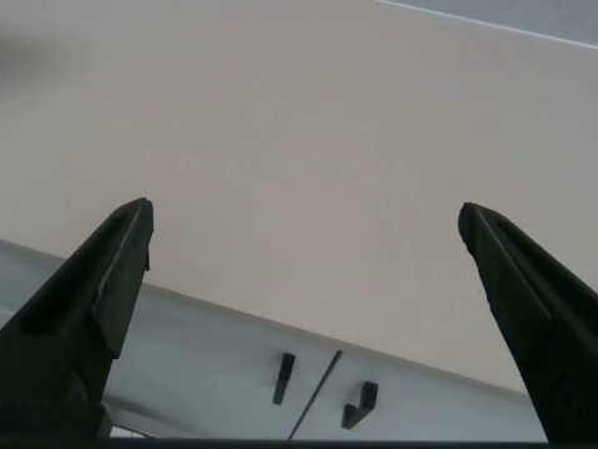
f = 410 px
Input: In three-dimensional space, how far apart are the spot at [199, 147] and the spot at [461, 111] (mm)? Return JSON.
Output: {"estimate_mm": 319}
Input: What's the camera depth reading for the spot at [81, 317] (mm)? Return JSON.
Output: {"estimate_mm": 75}
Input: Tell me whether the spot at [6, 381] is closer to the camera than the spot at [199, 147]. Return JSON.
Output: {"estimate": true}
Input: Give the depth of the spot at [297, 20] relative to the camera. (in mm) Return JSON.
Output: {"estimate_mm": 588}
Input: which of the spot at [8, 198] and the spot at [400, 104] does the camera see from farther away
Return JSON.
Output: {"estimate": "spot at [400, 104]"}
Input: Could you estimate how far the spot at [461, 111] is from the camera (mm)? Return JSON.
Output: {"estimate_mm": 505}
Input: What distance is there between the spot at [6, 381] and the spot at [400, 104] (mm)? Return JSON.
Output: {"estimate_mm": 499}
